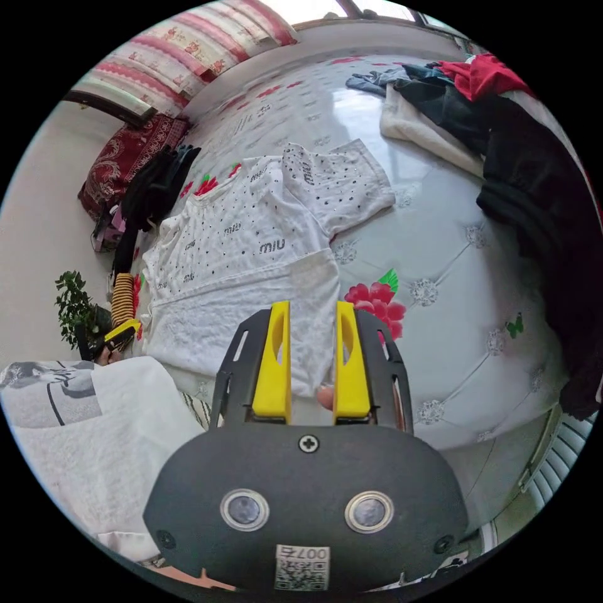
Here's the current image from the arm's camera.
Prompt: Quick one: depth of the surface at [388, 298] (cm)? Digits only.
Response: 21.5

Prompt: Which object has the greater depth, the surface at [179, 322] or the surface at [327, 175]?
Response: surface at [179, 322]

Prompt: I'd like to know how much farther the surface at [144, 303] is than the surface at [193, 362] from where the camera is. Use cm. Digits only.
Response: 18.0

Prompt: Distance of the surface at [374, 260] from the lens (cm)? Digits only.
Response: 22.8

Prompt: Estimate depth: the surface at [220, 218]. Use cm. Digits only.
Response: 37.9

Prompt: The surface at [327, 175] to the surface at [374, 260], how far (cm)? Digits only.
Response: 19.6

